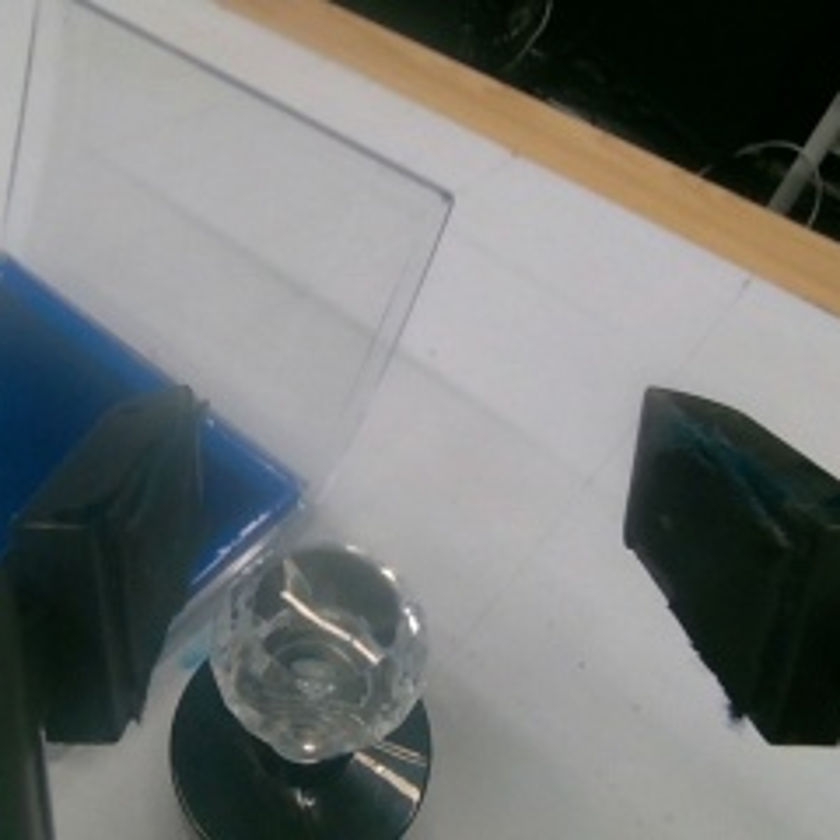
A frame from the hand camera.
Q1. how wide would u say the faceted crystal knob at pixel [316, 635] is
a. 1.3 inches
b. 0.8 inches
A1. a. 1.3 inches

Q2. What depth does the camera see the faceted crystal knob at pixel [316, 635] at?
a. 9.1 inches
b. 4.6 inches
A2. b. 4.6 inches

